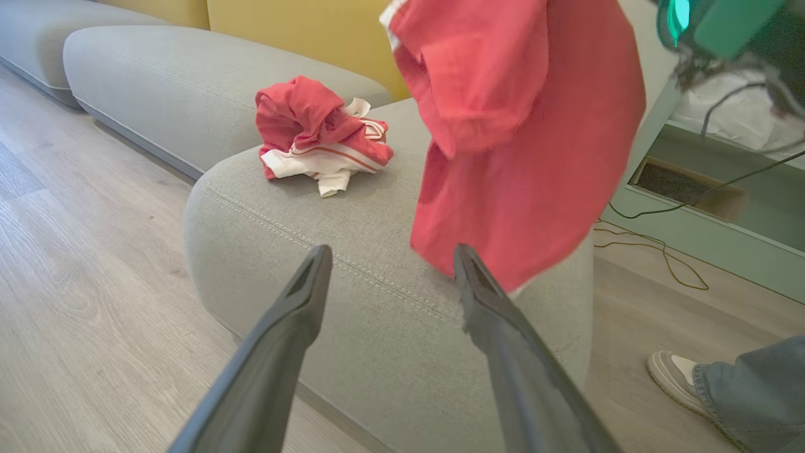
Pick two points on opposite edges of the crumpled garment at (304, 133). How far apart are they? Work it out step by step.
True size: about 16.7 cm
Edges: (256, 118), (389, 161)
Apparent size = sqrt((389 - 256)^2 + (161 - 118)^2) = 140 px
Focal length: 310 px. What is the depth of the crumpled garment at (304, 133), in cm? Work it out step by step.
Depth = focal length * true size / apparent size = 310 * 16.7 / 140 = 37.0 cm
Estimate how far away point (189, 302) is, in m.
0.629
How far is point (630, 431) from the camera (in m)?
0.556
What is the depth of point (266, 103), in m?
0.341
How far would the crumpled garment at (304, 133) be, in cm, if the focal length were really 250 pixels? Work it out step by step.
Depth = focal length * true size / apparent size = 250 * 16.7 / 140 = 29.8 cm
